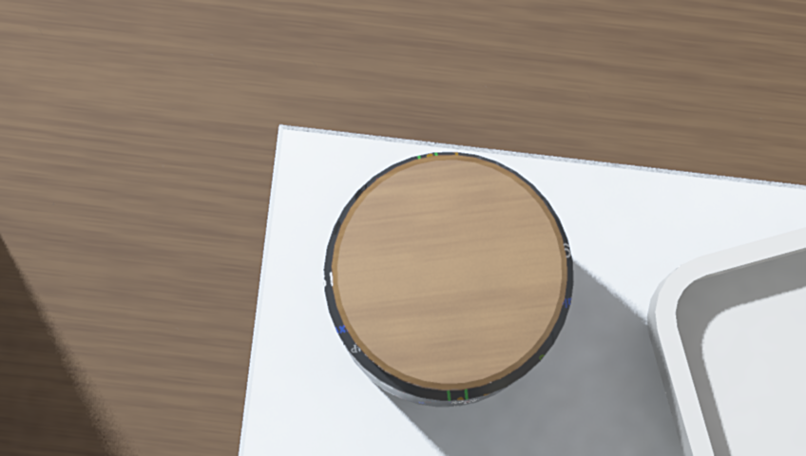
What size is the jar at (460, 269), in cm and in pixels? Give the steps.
Physical size ~ 8.8 cm
Edge pixels: (342, 343), (553, 211)
Apparent size = sqrt((553 - 342)**2 + (343 - 211)**2) = 249 px
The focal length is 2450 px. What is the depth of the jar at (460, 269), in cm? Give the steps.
Distance from the camera = focal length * physical size / apparent size = 2450 * 8.8 / 249 = 86.6 cm
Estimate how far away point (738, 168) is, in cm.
177.3
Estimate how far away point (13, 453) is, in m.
1.754
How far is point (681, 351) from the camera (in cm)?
94.4
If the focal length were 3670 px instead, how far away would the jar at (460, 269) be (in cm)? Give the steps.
Distance from the camera = focal length * physical size / apparent size = 3670 * 8.8 / 249 = 129.7 cm
